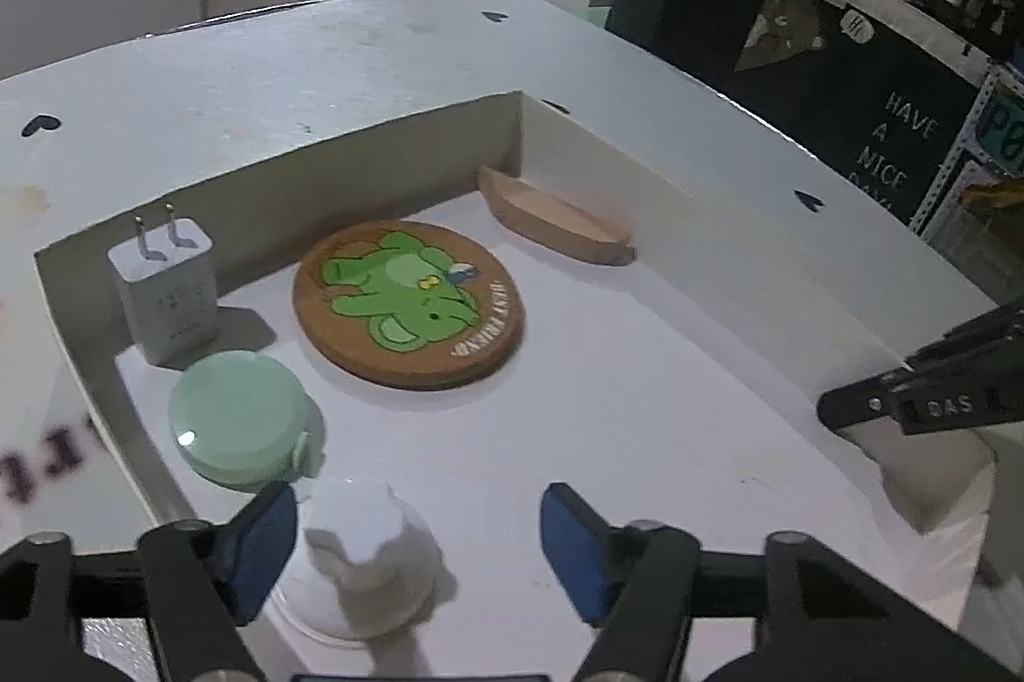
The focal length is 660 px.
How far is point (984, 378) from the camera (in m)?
0.174
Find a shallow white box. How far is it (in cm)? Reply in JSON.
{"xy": [663, 385], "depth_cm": 27.4}
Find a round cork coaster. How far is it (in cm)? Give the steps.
Position in the image: (398, 302)
Opposite edges: (294, 283), (521, 326)
Span in the image = sqrt((521 - 294)^2 + (326 - 283)^2) = 231 px
Real span: about 9.7 cm
Depth = focal length * real span / span in the image = 660 * 9.7 / 231 = 27.7 cm
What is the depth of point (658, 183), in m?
0.306
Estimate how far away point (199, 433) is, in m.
0.212
